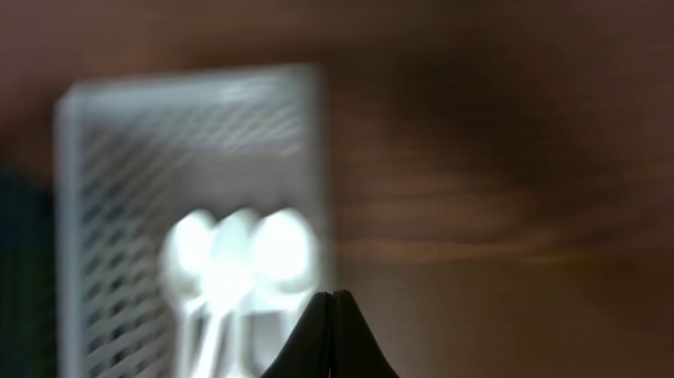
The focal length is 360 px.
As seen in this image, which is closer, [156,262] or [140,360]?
[140,360]

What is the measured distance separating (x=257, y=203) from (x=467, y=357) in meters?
0.182

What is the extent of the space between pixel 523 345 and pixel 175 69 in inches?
12.59

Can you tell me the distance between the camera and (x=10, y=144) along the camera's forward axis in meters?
0.268

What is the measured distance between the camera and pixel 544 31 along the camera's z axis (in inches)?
10.27

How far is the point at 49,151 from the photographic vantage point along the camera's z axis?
0.874 feet

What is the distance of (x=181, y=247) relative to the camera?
25.6 cm

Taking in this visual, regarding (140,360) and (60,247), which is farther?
(60,247)

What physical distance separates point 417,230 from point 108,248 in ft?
0.645

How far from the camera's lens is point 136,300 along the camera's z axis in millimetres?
228

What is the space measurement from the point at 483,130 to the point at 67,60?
0.320 meters

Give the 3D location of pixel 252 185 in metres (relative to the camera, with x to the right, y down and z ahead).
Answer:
(-0.062, -0.002, 0.260)

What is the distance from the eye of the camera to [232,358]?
250 mm

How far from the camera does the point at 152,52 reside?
0.883 feet

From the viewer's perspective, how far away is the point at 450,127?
0.258 m

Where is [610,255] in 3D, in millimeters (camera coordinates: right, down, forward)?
(188, 46, 248)

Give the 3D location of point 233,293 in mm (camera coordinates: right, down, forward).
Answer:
(-74, 75, 253)

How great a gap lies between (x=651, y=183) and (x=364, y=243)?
20.4 cm

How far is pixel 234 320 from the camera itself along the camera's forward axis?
252 millimetres

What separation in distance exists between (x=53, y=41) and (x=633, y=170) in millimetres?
442

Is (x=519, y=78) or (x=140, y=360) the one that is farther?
(x=519, y=78)
